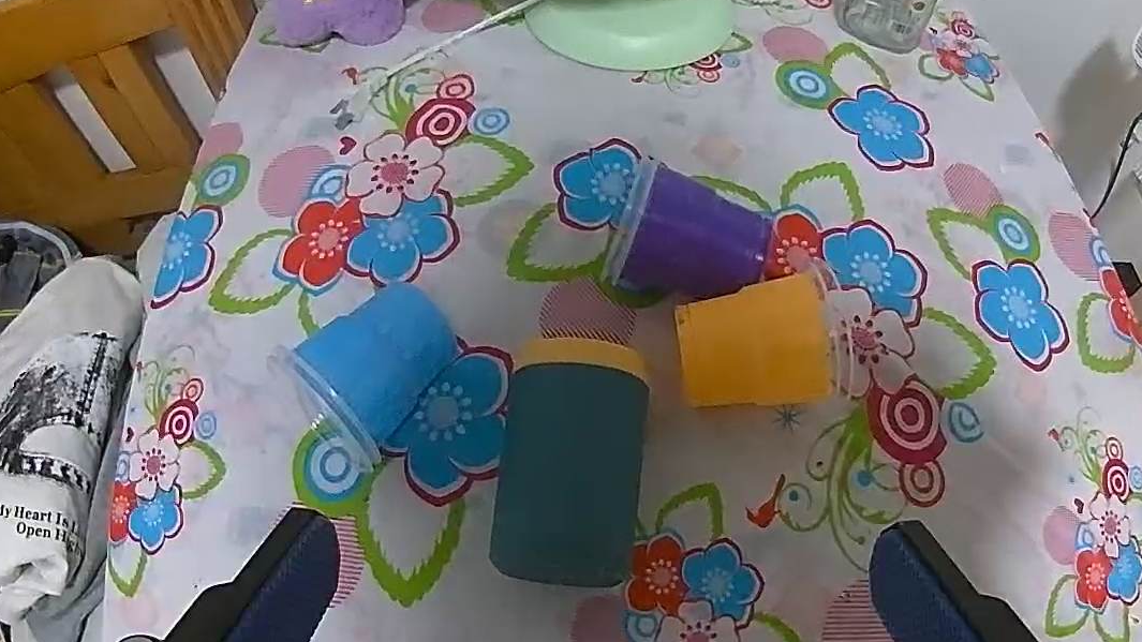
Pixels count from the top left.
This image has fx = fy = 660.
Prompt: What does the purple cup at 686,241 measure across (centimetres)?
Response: approx. 8 centimetres

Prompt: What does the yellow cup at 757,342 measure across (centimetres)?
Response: approx. 7 centimetres

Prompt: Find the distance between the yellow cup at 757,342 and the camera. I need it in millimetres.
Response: approx. 313 millimetres

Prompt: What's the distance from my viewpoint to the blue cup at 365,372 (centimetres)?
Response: approx. 30 centimetres

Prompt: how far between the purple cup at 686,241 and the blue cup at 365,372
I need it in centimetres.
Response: approx. 18 centimetres

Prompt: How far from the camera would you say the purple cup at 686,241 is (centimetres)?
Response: approx. 34 centimetres

